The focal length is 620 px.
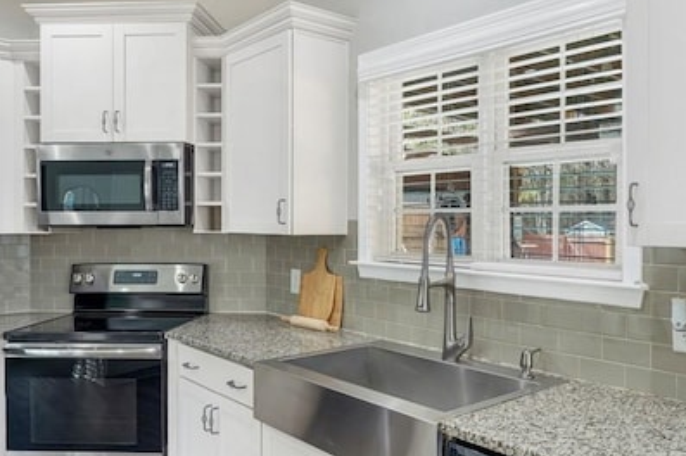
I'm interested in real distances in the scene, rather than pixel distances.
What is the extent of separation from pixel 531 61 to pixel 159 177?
190 centimetres

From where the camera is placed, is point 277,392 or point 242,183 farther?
point 242,183

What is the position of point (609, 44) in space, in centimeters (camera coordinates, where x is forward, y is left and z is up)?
(184, -81, 56)

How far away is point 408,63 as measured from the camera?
8.23 ft

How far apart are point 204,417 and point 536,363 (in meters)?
1.39

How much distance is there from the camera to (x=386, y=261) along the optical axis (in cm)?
270

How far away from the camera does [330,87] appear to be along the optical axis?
2815mm

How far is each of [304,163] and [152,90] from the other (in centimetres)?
94

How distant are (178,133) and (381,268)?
49.5 inches

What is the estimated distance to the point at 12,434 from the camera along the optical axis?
2.99m

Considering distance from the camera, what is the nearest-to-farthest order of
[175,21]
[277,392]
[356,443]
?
[356,443]
[277,392]
[175,21]

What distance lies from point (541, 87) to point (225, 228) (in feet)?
5.67

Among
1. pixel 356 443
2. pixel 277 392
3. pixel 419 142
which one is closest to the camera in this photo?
pixel 356 443

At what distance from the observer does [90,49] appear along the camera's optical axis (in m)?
3.15

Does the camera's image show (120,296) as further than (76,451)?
Yes

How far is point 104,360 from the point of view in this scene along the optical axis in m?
2.89

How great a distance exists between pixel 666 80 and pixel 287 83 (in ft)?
5.54

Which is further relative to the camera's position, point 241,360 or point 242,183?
point 242,183

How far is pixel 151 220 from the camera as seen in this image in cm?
315

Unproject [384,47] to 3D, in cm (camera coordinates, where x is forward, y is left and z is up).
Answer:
(265, -18, 77)

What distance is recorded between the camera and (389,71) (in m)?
2.60

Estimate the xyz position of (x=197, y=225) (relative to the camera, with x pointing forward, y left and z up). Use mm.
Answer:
(3263, 740, 13)

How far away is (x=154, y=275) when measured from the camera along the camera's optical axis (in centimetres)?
348
